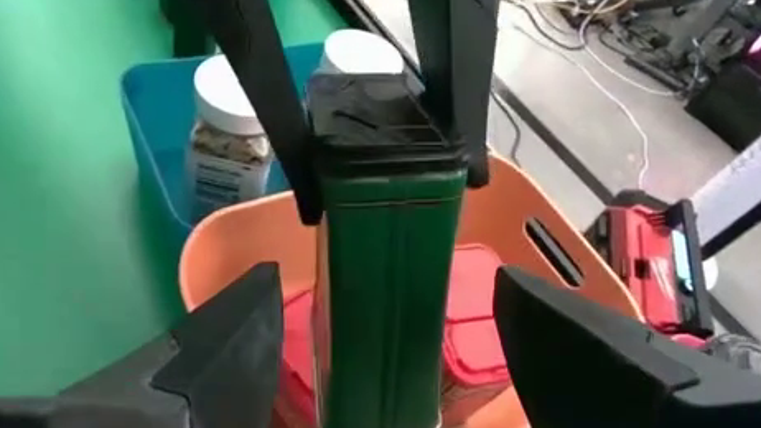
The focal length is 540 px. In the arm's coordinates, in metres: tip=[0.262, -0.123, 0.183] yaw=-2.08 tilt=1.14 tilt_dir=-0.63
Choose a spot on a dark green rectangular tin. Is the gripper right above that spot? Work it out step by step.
Dark green rectangular tin: at (376, 282)
Where the gripper would land: (380, 311)
Error right in the picture ≈ -0.002 m
Error up in the picture ≈ 0.003 m
Picture right, in the arm's axes = (cos(yaw), sin(yaw)) = (cos(-2.08), sin(-2.08)) = (-0.487, -0.873)
Picture up, in the arm's axes = (-sin(yaw), cos(yaw)) = (0.873, -0.487)
Move = error right × picture right + error up × picture up = -0.002 × (-0.487, -0.873) + 0.003 × (0.873, -0.487) = (0.004, 0.000) m
New position = tip + move = (0.262, -0.123) + (0.004, 0.000) = (0.266, -0.123) m
Distance to move = √(0.004² + 0.000²) = 0.004 m
Lined up (within 0.02 m)? 0.004 < 0.02, so yes
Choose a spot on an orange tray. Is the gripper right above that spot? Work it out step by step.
Orange tray: at (221, 251)
Where the gripper would land: (380, 311)
Error right in the picture ≈ -0.039 m
Error up in the picture ≈ 0.093 m
Picture right, in the arm's axes = (cos(yaw), sin(yaw)) = (cos(-2.08), sin(-2.08)) = (-0.487, -0.873)
Picture up, in the arm's axes = (-sin(yaw), cos(yaw)) = (0.873, -0.487)
Move = error right × picture right + error up × picture up = -0.039 × (-0.487, -0.873) + 0.093 × (0.873, -0.487) = (0.100, -0.011) m
New position = tip + move = (0.262, -0.123) + (0.100, -0.011) = (0.362, -0.134) m
Distance to move = √(0.100² + (-0.011)²) = 0.101 m
Lined up (within 0.02 m)? 0.101 ≥ 0.02, so no
